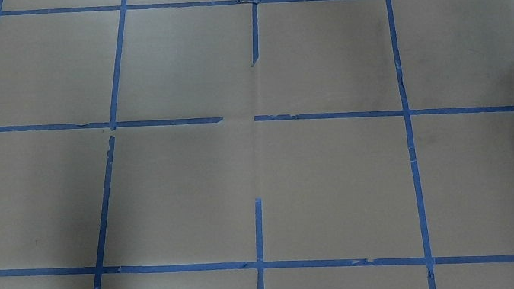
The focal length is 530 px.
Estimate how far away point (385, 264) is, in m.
0.774
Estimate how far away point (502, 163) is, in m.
0.831
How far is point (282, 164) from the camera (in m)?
0.845
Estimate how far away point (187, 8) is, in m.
0.984
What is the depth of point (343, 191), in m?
0.827
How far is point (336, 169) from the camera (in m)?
0.838
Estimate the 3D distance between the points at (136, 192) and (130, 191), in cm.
1.0
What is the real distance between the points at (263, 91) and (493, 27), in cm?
42.1
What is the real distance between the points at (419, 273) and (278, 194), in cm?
23.4
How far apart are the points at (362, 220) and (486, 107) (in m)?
0.285
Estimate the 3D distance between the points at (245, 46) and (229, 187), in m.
0.261
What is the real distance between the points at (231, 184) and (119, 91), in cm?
26.1
